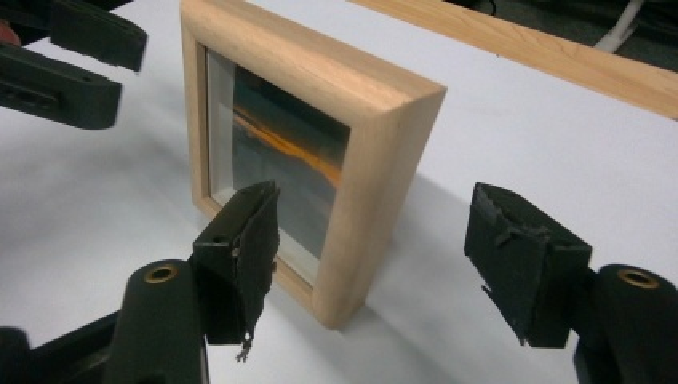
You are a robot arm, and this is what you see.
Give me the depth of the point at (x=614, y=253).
7.6in
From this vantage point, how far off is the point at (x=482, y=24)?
14.8in
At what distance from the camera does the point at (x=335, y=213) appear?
5.2in
